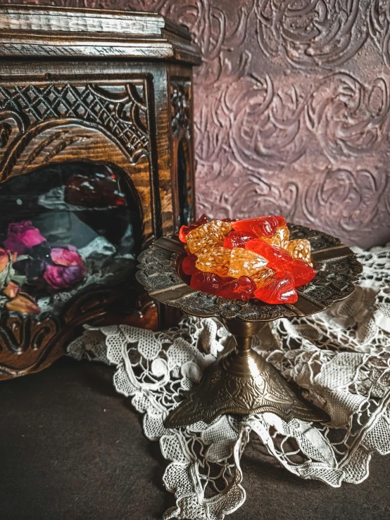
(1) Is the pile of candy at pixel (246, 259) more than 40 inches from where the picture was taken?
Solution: no
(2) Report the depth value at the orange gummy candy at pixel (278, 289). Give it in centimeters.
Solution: 42.3
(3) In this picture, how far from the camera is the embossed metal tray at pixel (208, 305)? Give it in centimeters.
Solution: 42.5
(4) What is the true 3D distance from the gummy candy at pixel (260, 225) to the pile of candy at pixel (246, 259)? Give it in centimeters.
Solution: 5.0
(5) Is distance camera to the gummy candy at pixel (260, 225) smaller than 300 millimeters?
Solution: no
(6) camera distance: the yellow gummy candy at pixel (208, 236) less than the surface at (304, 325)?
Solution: yes
